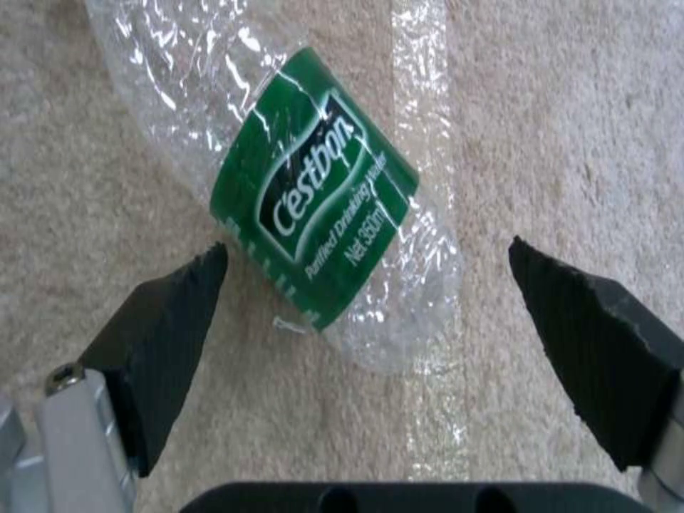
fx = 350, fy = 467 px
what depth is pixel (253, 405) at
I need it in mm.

about 141 millimeters

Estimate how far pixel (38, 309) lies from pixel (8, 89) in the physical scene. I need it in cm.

about 5.9 centimeters

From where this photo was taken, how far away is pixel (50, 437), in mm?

about 60 millimeters

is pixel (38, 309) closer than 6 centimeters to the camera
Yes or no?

no

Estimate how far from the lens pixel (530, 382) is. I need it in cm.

about 20.8 centimeters

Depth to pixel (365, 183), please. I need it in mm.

about 102 millimeters

